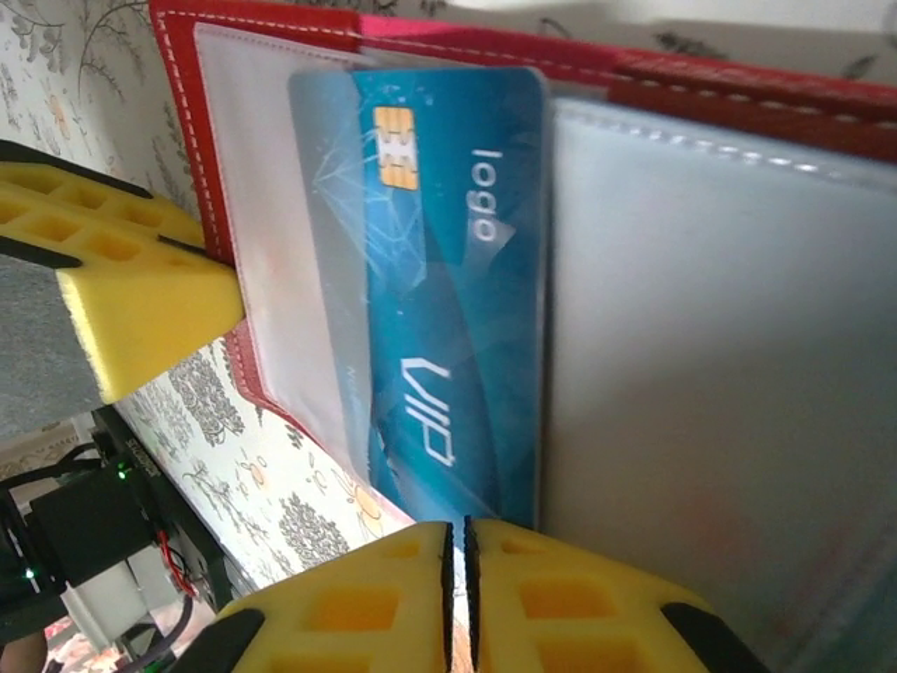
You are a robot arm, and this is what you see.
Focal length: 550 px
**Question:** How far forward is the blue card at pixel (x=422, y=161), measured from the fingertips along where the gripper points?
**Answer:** Counting only the direction the gripper points, the blue card at pixel (x=422, y=161) is ahead of the jaw tips by 0.3 inches.

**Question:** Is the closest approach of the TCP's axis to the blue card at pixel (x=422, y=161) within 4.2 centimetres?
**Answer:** no

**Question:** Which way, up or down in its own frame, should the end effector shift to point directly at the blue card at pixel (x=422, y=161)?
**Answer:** In the tool frame, the vertical direction toward the blue card at pixel (x=422, y=161) is up.

